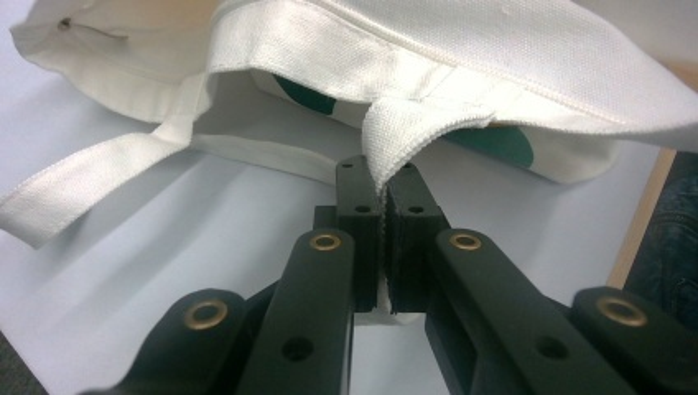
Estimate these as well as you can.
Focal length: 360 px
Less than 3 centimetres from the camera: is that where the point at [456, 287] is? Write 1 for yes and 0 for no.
0

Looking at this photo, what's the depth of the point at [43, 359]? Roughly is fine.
Somewhere near 16 centimetres.

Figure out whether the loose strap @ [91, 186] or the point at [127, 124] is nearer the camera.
That's the loose strap @ [91, 186].

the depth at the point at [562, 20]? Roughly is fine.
12 centimetres from the camera.

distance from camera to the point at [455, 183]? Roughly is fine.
I'd estimate 23 centimetres.

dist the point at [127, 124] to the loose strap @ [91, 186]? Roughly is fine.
My estimate is 8 centimetres.

